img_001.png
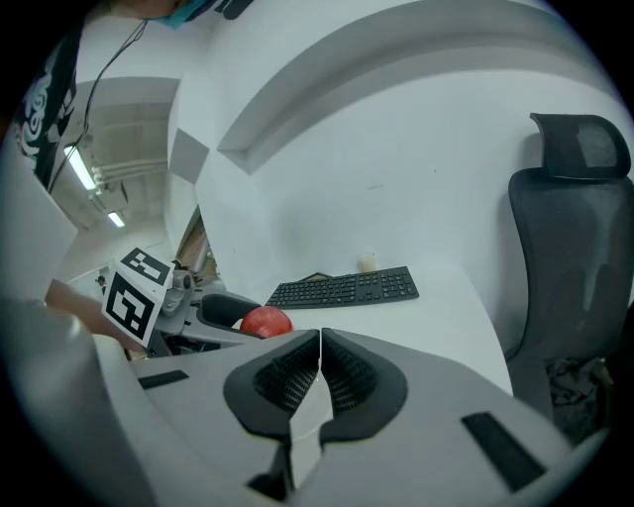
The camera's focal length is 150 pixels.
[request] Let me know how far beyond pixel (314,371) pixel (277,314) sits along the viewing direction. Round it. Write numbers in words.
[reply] Ten centimetres.
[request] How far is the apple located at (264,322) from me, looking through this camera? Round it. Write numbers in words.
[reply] Eighteen centimetres.
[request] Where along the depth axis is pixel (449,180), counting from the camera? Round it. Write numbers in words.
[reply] Thirty centimetres.
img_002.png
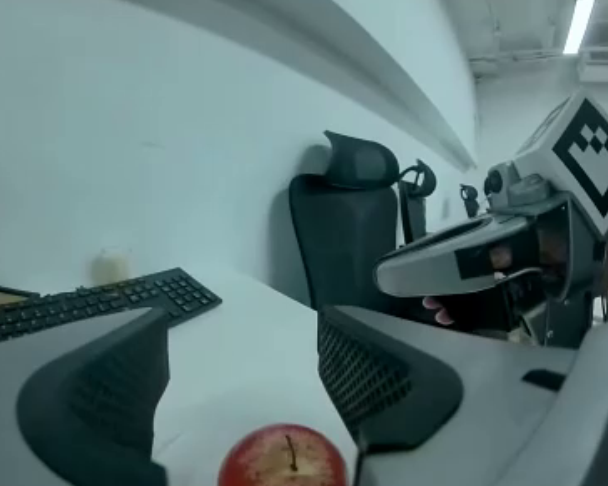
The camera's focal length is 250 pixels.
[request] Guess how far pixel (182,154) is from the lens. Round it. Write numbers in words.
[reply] Forty-seven centimetres.
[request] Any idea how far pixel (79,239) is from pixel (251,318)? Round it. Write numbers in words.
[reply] Thirty-five centimetres.
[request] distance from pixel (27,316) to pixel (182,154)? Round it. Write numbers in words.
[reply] Forty-one centimetres.
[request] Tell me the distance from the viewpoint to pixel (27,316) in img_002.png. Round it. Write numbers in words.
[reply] Twenty-one centimetres.
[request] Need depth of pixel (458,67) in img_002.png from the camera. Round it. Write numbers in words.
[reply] One hundred ninety centimetres.
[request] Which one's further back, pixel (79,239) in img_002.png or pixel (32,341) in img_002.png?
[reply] Pixel (79,239) in img_002.png.
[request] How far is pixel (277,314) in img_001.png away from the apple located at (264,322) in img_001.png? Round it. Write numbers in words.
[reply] Two centimetres.
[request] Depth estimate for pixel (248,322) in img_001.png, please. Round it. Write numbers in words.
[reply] Eighteen centimetres.
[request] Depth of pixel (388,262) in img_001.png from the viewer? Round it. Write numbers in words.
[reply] Forty-seven centimetres.
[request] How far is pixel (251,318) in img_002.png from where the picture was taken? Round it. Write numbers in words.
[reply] Forty-three centimetres.
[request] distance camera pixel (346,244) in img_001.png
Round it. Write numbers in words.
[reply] Fifty-five centimetres.
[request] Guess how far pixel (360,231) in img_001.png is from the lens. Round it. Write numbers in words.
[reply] Fifty centimetres.
